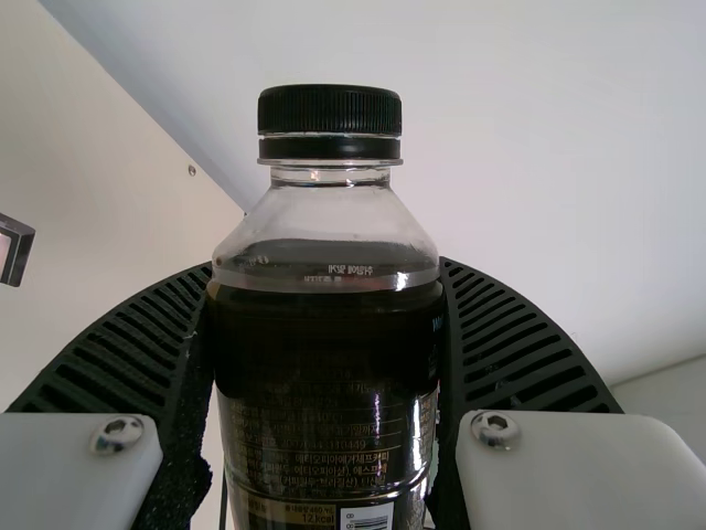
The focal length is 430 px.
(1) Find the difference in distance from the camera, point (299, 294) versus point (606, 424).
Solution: Close to 28 mm.
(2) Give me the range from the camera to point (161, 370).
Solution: Somewhere near 85 mm.
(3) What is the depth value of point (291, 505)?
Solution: Point (291, 505) sits about 100 mm away.
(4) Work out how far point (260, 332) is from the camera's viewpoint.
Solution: 94 mm, roughly.
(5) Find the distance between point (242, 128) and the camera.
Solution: That's 621 mm.
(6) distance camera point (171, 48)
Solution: Somewhere near 513 mm.
